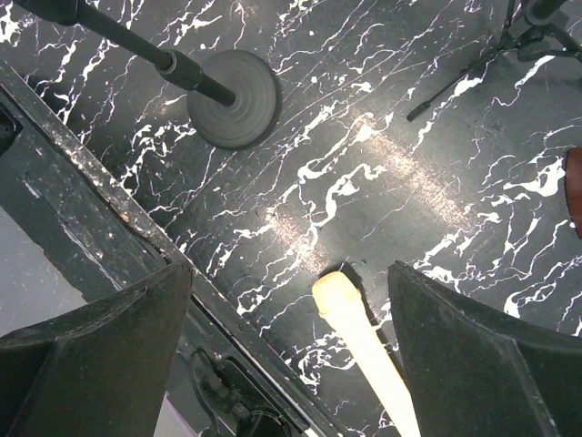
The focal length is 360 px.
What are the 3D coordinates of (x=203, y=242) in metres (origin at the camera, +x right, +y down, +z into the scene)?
(-0.108, 0.025, 0.438)

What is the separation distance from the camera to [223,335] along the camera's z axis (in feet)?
1.483

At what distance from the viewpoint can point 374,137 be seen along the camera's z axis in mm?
383

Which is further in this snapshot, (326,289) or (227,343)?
(227,343)

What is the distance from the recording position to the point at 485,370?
0.074 m

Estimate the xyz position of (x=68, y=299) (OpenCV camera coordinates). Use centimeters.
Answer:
(-30.8, 10.7, 48.8)

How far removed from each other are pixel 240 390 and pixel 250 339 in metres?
0.068

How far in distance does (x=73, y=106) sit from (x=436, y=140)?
1.454ft

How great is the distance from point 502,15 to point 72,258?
578 mm

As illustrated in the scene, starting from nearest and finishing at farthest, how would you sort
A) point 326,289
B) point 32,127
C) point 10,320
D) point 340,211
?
1. point 326,289
2. point 340,211
3. point 32,127
4. point 10,320

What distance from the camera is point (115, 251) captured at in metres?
0.466

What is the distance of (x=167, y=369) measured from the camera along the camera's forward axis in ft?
0.405

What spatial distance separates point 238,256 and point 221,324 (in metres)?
0.094

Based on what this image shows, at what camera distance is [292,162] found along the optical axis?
1.325ft

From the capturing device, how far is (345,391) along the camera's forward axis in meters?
0.424

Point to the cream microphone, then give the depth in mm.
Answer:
[360,339], 373 mm

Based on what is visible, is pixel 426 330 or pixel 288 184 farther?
pixel 288 184

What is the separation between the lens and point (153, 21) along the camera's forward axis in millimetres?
416
